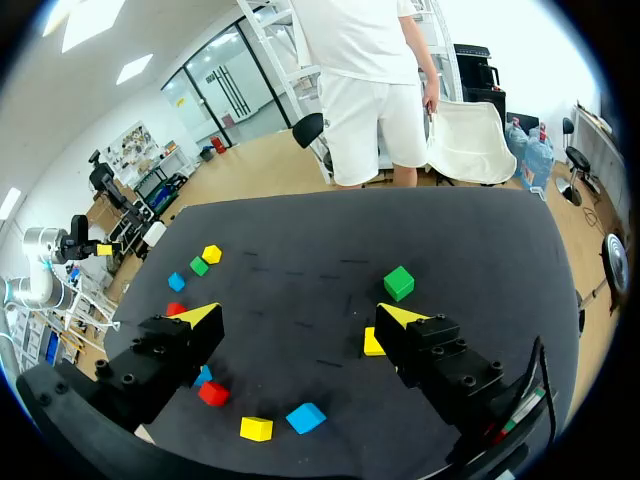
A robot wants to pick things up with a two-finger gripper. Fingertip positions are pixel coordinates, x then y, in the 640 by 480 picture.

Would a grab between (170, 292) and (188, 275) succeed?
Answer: Yes

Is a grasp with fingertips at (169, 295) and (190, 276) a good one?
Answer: Yes

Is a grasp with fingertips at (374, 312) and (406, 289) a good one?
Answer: No

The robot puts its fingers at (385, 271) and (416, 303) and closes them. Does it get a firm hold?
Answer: Yes

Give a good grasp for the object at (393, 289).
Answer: [[383, 299], [413, 276]]

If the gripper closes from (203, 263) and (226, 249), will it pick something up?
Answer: No

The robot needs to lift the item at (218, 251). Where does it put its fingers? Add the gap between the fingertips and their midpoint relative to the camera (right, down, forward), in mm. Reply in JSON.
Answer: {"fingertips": [[212, 266], [220, 246]], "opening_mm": 61, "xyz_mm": [-208, 55, 460]}

